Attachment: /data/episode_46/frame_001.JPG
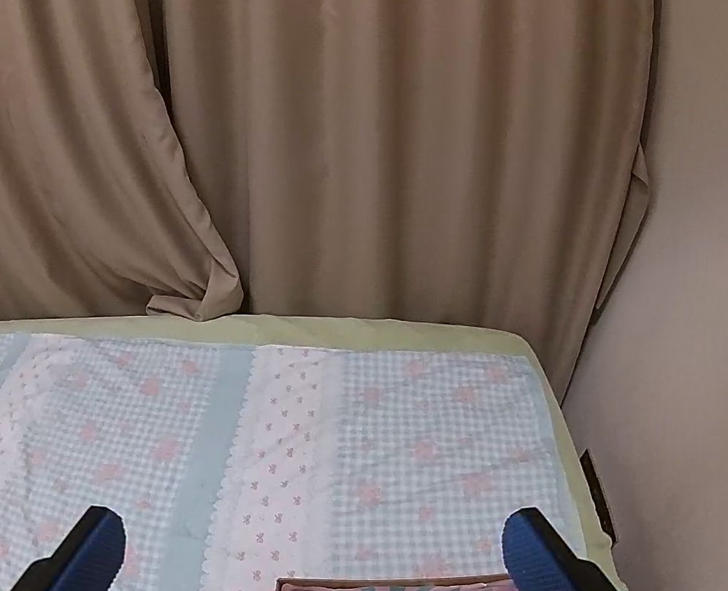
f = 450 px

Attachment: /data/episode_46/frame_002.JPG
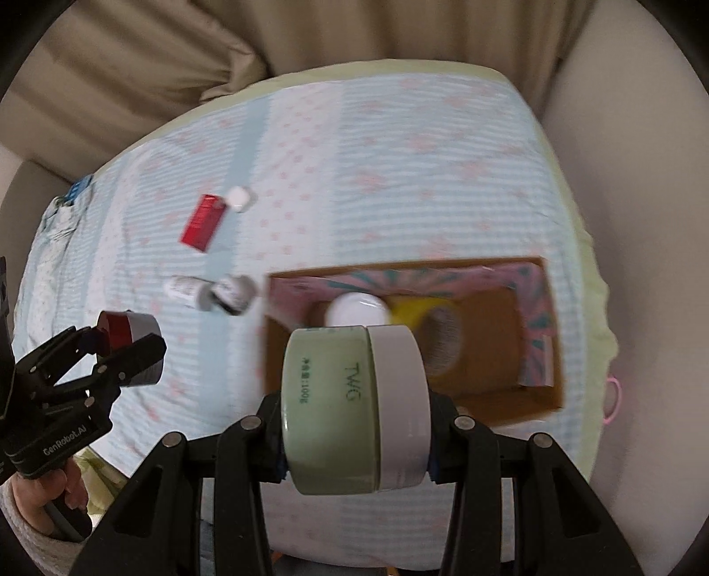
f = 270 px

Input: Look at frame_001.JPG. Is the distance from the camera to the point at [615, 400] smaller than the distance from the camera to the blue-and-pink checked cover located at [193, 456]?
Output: No
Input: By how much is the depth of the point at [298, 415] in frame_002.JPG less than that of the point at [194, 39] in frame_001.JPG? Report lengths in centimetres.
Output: 63.9
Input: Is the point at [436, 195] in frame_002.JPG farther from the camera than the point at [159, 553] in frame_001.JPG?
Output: No
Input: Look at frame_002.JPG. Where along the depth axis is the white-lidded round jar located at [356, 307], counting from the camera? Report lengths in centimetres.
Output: 30.5
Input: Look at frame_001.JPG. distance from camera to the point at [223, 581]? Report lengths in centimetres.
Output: 47.3
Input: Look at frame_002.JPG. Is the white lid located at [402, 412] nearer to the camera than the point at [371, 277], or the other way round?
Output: white lid located at [402, 412]
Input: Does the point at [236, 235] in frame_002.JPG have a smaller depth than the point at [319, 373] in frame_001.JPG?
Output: Yes
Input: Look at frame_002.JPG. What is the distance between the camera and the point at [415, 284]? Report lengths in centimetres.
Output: 30.2
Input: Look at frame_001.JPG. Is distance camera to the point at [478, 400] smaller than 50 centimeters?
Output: No
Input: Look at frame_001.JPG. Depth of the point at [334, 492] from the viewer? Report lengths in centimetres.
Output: 60.5
